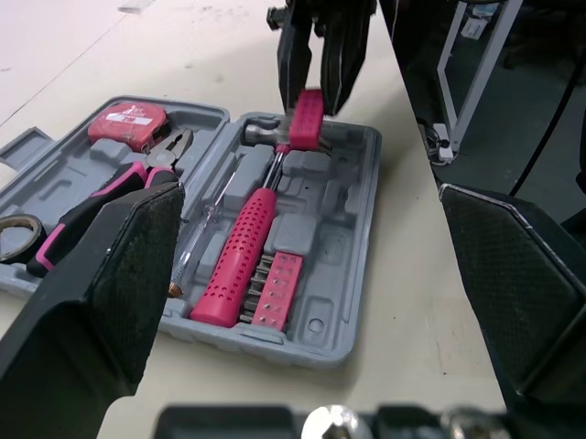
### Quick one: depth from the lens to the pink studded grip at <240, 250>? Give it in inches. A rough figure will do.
8 inches

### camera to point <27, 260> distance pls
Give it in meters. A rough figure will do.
0.21 meters

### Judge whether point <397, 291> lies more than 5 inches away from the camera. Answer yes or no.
yes

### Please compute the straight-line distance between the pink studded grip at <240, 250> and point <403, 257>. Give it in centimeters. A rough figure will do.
11 centimeters

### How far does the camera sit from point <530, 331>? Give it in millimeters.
64 millimeters

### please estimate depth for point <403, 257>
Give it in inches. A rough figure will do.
9 inches

